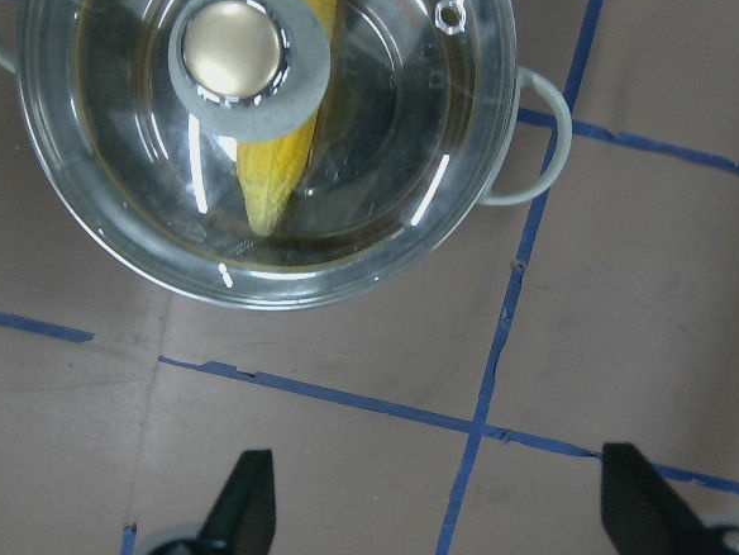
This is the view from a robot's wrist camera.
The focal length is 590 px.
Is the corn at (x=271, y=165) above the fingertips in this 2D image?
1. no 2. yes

2. yes

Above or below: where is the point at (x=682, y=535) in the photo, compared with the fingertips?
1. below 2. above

1. below

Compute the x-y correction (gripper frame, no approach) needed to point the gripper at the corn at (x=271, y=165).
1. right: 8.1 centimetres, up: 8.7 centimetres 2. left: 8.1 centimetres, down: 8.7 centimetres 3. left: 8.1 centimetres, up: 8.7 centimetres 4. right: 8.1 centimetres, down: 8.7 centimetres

3. left: 8.1 centimetres, up: 8.7 centimetres

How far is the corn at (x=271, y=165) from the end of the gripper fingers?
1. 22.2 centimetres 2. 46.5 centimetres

1. 22.2 centimetres

